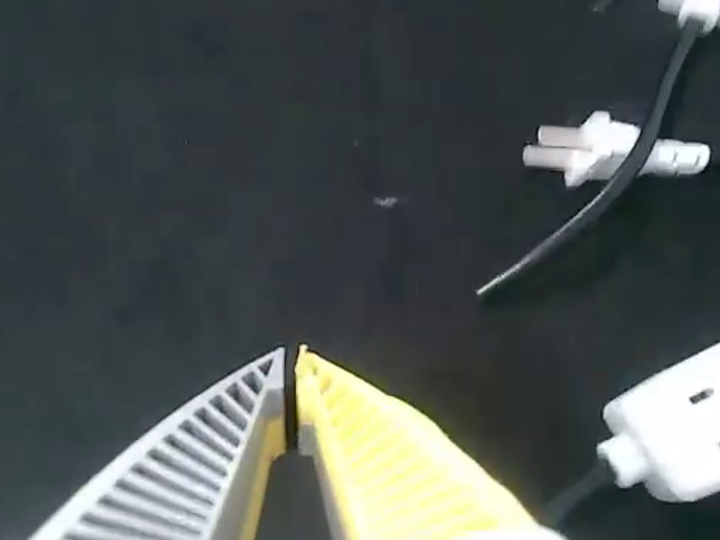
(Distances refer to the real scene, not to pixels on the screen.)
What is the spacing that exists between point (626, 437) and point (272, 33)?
0.171 meters

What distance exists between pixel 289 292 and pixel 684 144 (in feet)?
0.421

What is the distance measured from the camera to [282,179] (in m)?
0.208

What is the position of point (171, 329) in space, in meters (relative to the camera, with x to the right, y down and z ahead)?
(-0.058, 0.018, 0.193)

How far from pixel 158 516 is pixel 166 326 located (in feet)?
0.383

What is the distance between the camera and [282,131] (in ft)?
0.700

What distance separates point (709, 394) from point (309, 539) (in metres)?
0.108

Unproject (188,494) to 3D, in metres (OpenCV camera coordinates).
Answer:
(-0.024, 0.031, 0.088)

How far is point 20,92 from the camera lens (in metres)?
0.221

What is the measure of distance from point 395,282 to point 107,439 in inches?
3.78

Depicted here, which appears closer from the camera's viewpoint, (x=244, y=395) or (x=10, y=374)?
(x=244, y=395)

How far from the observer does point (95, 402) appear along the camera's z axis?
18.7 centimetres

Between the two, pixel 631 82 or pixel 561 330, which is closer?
pixel 561 330

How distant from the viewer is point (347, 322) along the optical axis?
0.193 meters

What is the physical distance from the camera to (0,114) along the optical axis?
21.8 cm

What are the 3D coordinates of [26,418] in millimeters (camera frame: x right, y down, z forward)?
(-99, 44, 187)

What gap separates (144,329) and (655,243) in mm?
157

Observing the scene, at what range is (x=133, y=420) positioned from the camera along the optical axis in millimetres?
185

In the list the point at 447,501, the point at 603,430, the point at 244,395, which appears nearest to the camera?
the point at 447,501

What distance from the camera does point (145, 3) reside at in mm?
231

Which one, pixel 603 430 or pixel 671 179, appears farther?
pixel 671 179

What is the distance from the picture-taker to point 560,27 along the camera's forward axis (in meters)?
0.224

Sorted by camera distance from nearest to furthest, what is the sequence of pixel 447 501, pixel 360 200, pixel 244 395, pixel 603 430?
pixel 447 501 → pixel 244 395 → pixel 603 430 → pixel 360 200
